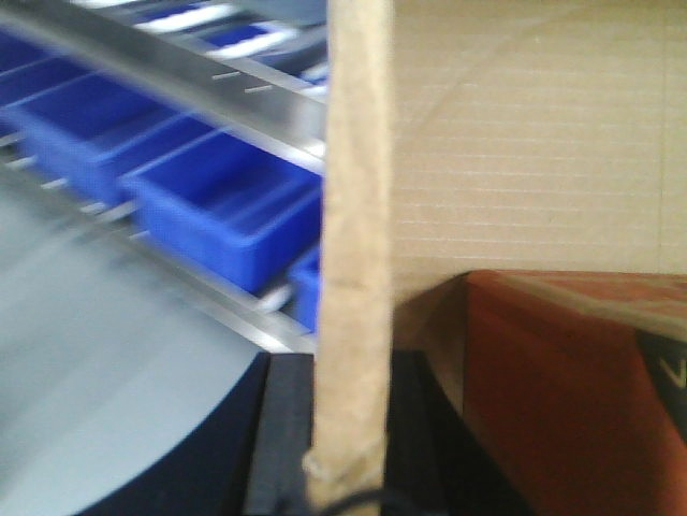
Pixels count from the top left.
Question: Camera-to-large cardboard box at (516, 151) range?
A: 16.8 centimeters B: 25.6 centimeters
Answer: B

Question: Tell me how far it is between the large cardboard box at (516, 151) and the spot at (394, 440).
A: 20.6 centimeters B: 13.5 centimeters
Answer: A

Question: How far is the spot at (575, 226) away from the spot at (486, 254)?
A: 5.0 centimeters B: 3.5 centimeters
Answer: A

